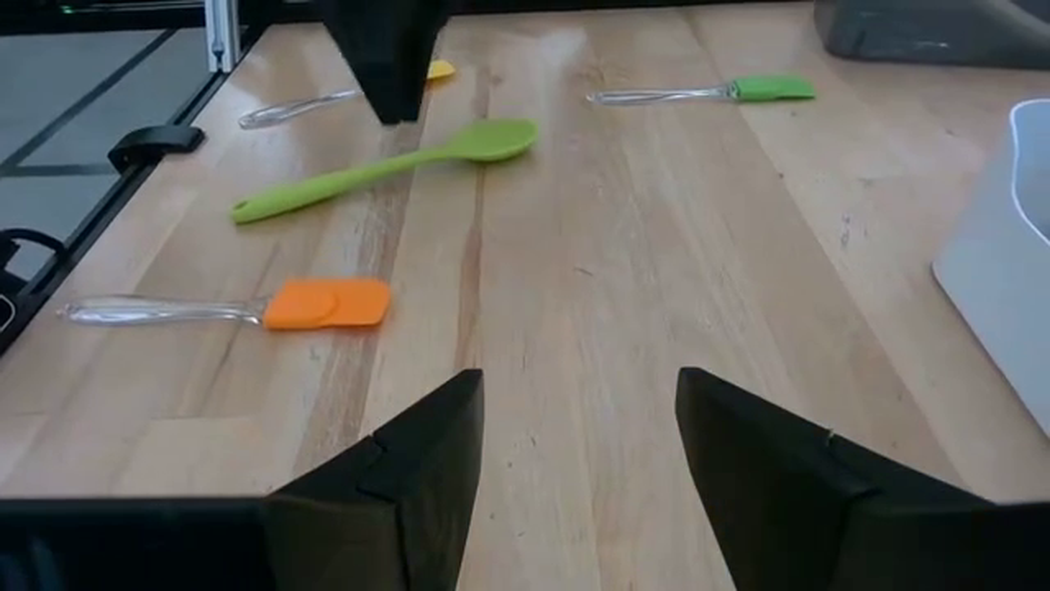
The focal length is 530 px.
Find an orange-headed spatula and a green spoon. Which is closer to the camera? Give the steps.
Orange-headed spatula: pixel (315, 302), depth ≈ 26.4 cm
Green spoon: pixel (494, 140), depth ≈ 35.3 cm
Depths: 26.4 < 35.3
Closer to the camera: orange-headed spatula
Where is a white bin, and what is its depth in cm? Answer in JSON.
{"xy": [993, 260], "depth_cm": 22.7}
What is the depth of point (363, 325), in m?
0.26
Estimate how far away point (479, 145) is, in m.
0.35
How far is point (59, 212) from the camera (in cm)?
33.6
